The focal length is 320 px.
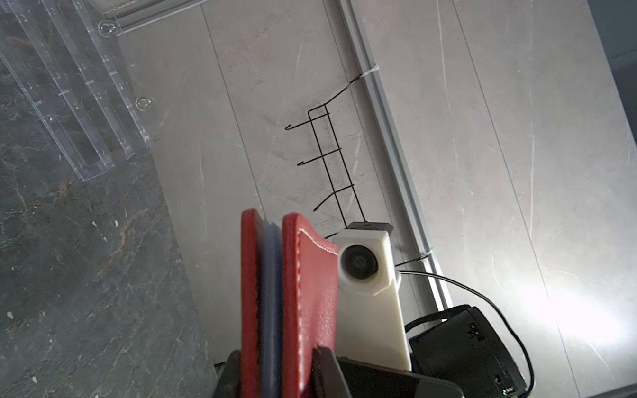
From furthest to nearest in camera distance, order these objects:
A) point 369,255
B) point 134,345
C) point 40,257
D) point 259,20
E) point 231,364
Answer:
point 259,20 → point 134,345 → point 40,257 → point 369,255 → point 231,364

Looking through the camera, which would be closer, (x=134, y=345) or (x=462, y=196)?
(x=134, y=345)

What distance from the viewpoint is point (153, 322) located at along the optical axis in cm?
44.9

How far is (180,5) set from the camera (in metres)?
0.637

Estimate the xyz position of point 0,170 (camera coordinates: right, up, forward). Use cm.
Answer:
(-30.1, 2.5, 26.6)

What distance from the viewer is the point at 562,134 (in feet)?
2.313

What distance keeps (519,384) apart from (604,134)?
2.256 ft

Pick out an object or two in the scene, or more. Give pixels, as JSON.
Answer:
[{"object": "card holder", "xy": [308, 286]}]

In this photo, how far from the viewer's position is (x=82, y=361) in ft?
0.999

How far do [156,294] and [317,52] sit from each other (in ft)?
1.766

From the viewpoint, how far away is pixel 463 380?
235mm

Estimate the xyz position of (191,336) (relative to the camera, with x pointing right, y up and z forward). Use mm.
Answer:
(-234, -233, 559)

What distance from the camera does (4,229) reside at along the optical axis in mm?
257

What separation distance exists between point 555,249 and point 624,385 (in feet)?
0.934

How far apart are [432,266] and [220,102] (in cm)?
54.9

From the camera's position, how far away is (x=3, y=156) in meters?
0.272

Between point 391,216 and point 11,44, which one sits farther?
point 391,216

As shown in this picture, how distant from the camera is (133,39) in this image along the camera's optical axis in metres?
0.649
